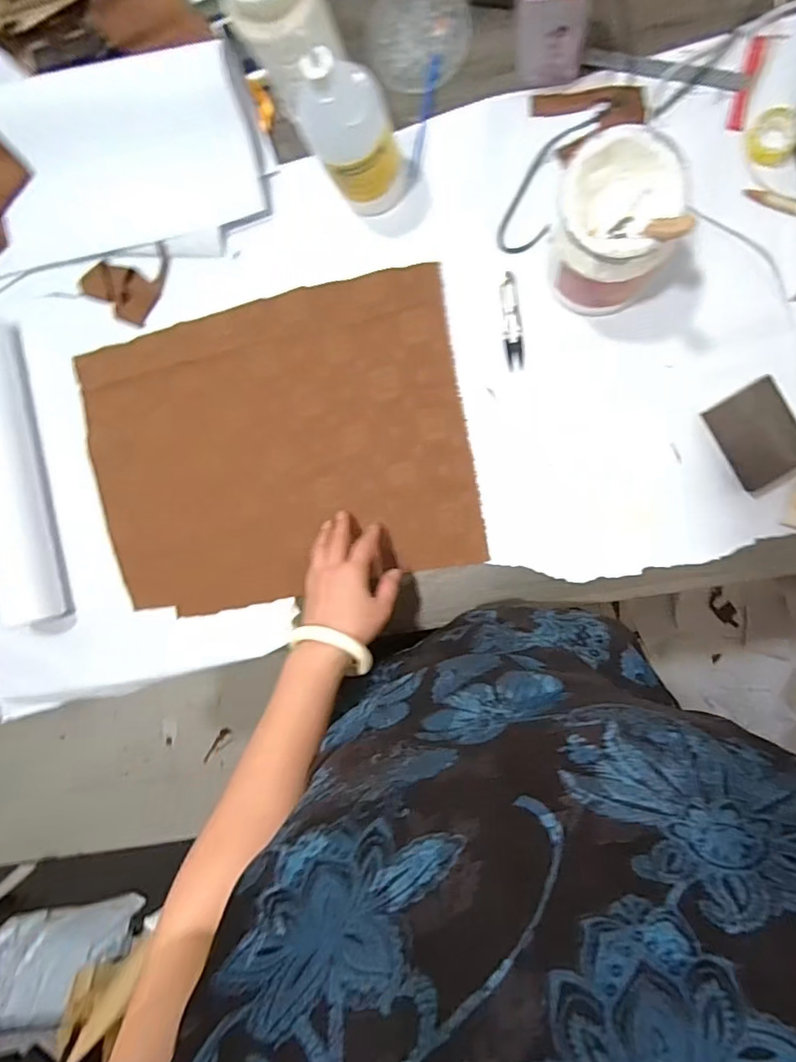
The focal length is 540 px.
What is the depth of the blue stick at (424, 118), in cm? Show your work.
Opposite edges: (438, 53), (413, 183)
Actual size ≈ 14.5 cm
Size in pixels = √((438 - 413)² + (183 - 53)²) = 132 px
Distance = focal length × actual size / size in pixels = 540 × 14.5 / 132 = 59.3 cm
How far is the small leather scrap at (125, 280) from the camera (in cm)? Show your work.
Opposite edges: (163, 242), (117, 320)
Actual size ≈ 10.9 cm
Size in pixels = √((163 - 117)² + (320 - 242)²) = 91 px
Distance = focal length × actual size / size in pixels = 540 × 10.9 / 91 = 64.7 cm
